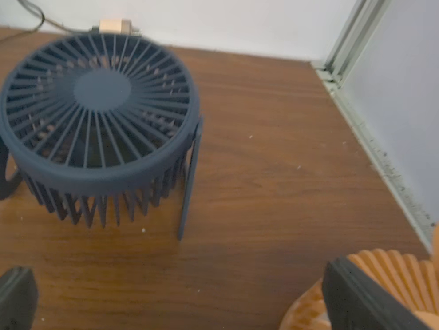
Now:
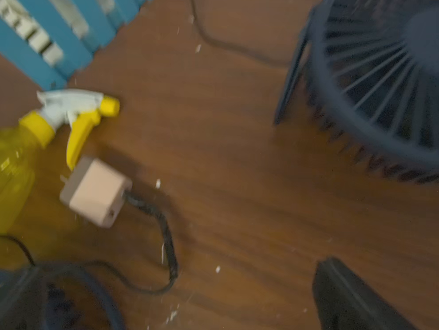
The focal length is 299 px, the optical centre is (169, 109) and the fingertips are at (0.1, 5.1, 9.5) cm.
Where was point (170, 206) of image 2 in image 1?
out of view
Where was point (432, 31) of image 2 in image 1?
[94, 87]
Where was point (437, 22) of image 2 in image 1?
[99, 82]
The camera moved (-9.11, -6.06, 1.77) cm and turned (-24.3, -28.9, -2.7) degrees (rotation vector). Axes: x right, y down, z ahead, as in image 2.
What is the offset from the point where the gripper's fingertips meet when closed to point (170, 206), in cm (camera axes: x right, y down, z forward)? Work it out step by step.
In image 1: out of view, so can't triangulate
Depth by eye ~ 25.5 cm
Right of the camera ~ 0.1 cm
Down from the camera ~ 7.7 cm
Offset = (right, down, depth) - fingertips = (0.1, 7.7, 25.5) - (0.1, 5.1, 9.5) = (0.0, 2.6, 16.0) cm
Between the fingers? no
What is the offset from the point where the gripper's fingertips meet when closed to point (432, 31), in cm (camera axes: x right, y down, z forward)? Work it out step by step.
In image 1: (94, 87)
Lens distortion: small
Without the rotation = (94, 87) rotated by (24.3, 28.9, 2.7) degrees = (256, -57)
Shift in x = 256 - 432 = -176 px
Pixels from centre = 256 - 169 = 87 px
Depth = (focal length * move right - pixels from centre * move ahead) / shift = (299 * (-9.11) - 87 * 1.77) / (-176) = (-2723.89 - 153.99) / (-176) = -2877.88 / (-176) = 16.4 cm
Right of the camera ~ 14.4 cm
Down from the camera ~ -4.0 cm
Offset = (right, down, depth) - fingertips = (14.4, -4.0, 16.4) - (0.1, 5.1, 9.5) = (14.3, -9.1, 6.9) cm
Between the fingers? no
